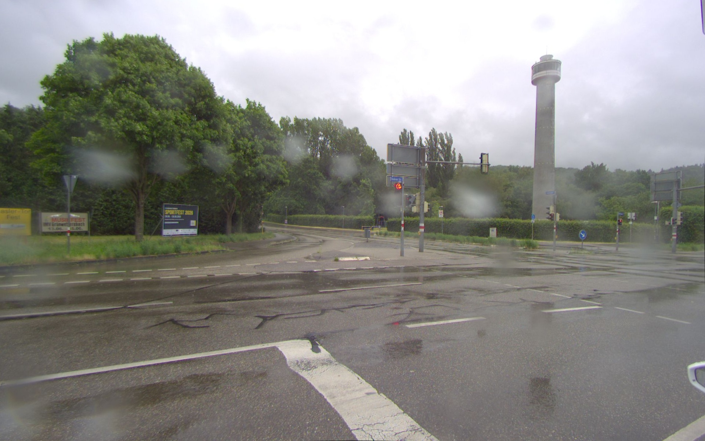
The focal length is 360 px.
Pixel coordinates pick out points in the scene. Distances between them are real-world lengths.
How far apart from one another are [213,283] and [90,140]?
1346 centimetres

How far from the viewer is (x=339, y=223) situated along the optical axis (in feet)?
253

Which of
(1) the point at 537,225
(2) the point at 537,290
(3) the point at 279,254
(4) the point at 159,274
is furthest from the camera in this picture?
(1) the point at 537,225

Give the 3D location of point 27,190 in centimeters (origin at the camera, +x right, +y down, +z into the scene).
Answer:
(-3077, -292, 3395)

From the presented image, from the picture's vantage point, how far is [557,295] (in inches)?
305

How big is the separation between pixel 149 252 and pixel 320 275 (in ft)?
24.1

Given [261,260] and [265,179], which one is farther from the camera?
[265,179]

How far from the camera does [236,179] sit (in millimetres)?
30686

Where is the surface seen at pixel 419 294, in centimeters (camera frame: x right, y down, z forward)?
(381, 403, 2132)

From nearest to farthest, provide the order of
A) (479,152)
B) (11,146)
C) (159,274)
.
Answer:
(159,274) → (479,152) → (11,146)

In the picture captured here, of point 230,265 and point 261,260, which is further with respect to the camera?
point 261,260

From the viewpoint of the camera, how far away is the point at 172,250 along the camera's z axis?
54.2 feet

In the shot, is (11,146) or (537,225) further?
(537,225)

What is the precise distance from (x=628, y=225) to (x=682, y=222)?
10114 millimetres

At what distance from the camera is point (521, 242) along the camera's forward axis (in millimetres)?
29688

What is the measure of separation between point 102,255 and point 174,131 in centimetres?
770

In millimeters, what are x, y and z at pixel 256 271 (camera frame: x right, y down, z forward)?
(-3017, 1407, 11048)

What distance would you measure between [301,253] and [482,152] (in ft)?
46.4

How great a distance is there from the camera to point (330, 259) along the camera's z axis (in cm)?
1430

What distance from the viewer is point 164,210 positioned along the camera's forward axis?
25099 millimetres

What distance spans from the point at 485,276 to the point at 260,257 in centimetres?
854

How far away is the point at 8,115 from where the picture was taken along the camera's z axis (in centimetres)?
3584

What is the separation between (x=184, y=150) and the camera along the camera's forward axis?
20502mm
